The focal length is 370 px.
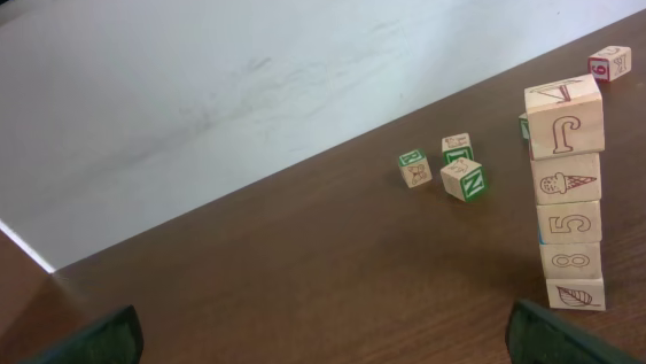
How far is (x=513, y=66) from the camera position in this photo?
60.0cm

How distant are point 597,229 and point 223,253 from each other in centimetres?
41.3

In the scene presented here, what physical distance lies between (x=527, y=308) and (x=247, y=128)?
55.6cm

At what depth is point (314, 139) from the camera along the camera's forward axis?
2.042 ft

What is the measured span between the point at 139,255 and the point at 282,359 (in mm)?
387

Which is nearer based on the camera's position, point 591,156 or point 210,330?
point 591,156

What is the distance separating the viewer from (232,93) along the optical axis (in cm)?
57.6

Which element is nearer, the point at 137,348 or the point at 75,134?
the point at 137,348

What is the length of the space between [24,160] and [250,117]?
1.200ft

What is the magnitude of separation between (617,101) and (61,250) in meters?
0.873

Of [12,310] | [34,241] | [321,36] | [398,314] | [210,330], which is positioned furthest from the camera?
[34,241]

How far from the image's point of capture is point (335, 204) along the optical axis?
1.573ft

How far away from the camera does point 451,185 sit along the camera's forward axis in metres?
0.385

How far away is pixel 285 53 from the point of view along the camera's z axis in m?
0.557

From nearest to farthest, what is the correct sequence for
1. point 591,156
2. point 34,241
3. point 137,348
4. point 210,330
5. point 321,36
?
point 137,348
point 591,156
point 210,330
point 321,36
point 34,241

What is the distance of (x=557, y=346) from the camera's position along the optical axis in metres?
0.074

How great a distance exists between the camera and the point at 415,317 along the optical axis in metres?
0.291

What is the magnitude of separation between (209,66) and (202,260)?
282 millimetres

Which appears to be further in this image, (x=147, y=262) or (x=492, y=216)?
(x=147, y=262)

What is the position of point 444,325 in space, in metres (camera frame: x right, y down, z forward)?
(0.091, 0.108, 0.275)

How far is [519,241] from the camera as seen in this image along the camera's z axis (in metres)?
0.310

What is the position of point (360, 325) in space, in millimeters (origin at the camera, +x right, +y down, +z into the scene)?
(32, 119, 306)

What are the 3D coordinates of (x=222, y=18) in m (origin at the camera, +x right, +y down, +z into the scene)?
(-0.142, -0.229, 0.528)
